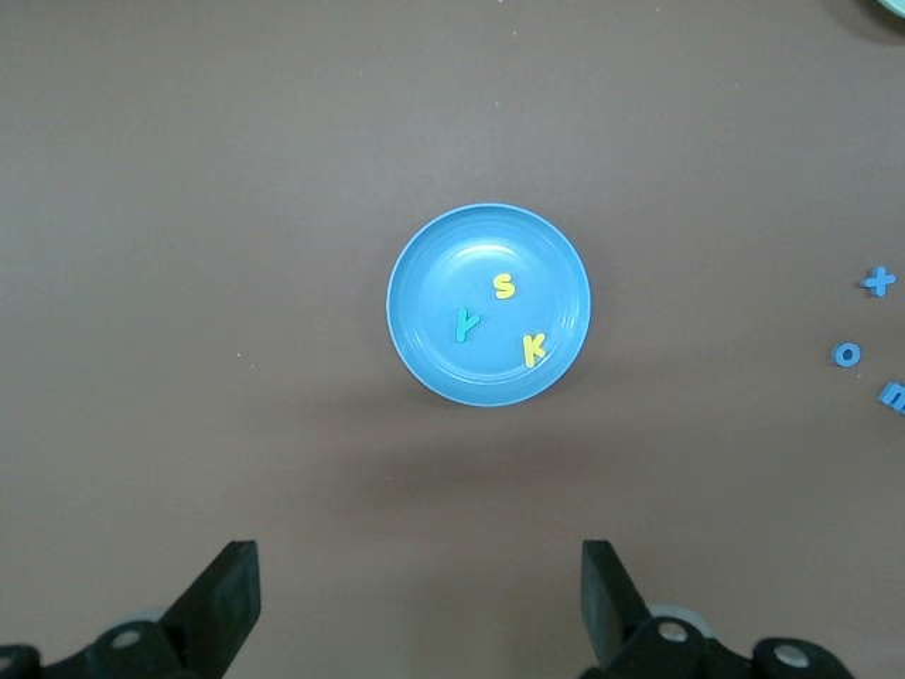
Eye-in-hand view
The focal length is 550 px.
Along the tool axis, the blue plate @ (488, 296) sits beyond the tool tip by 15.5 inches.
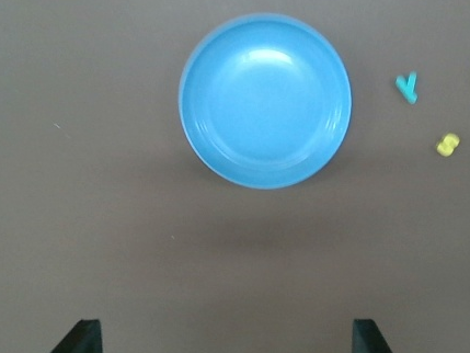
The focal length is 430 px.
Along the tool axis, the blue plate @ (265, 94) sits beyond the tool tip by 13.9 inches.
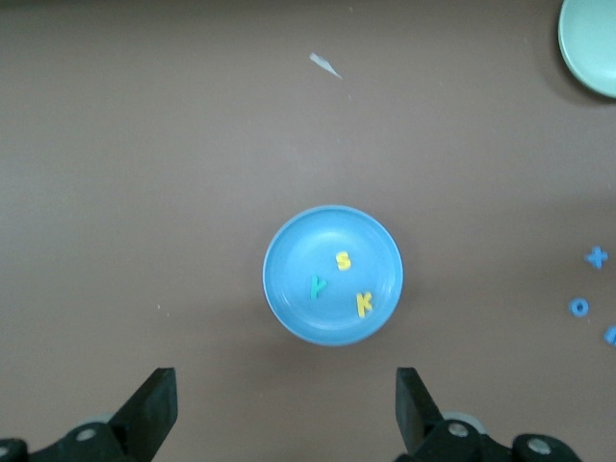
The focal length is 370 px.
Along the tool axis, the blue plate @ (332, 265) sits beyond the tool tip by 15.0 inches.
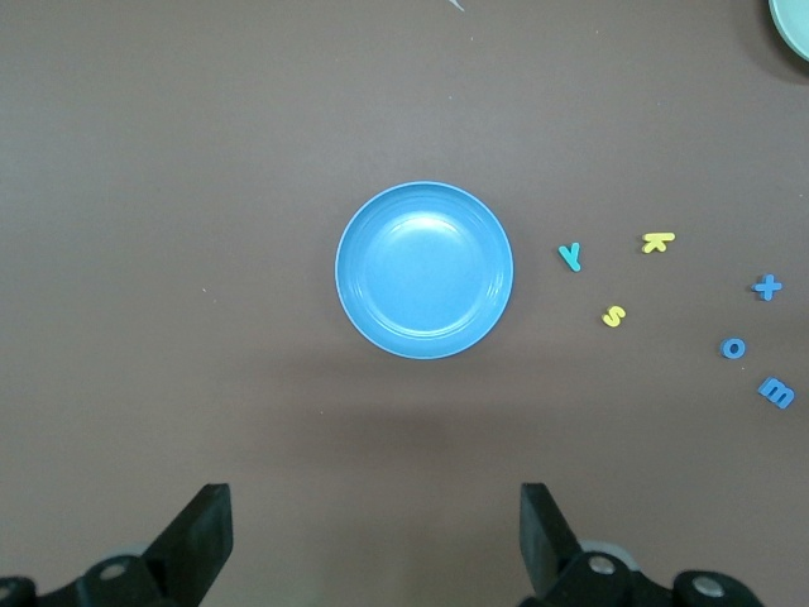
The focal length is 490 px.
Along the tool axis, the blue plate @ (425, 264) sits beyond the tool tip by 16.0 inches.
